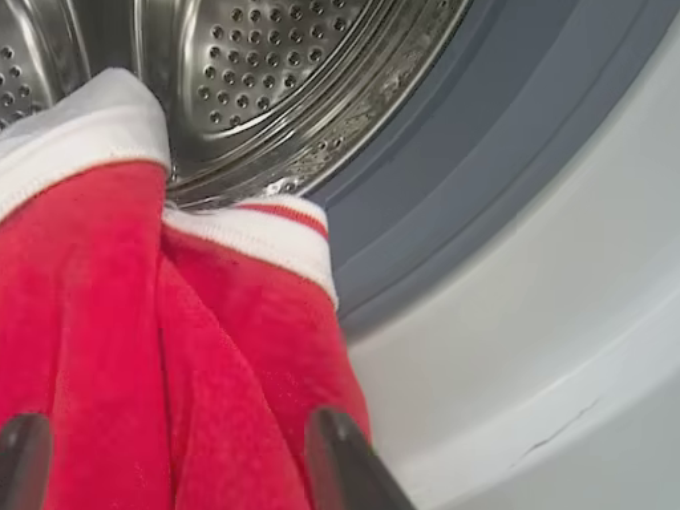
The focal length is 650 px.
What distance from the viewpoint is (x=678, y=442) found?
241 mm

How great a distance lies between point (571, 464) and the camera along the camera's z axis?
0.247 meters

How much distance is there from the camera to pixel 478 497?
25.3cm

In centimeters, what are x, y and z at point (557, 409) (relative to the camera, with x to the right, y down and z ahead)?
(7.4, 5.4, 23.9)

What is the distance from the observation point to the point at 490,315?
0.727ft

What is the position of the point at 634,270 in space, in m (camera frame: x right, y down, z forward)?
(0.085, 0.006, 0.217)

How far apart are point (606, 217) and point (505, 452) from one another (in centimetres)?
9.0

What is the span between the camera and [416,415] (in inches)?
9.41

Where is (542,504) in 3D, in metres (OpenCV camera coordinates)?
(0.075, 0.093, 0.251)

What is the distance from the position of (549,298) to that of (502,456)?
0.214ft

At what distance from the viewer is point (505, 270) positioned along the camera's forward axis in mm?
214

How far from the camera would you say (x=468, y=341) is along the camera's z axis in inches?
8.89

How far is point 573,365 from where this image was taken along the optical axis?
0.232 meters

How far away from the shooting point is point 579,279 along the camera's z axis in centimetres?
21.8
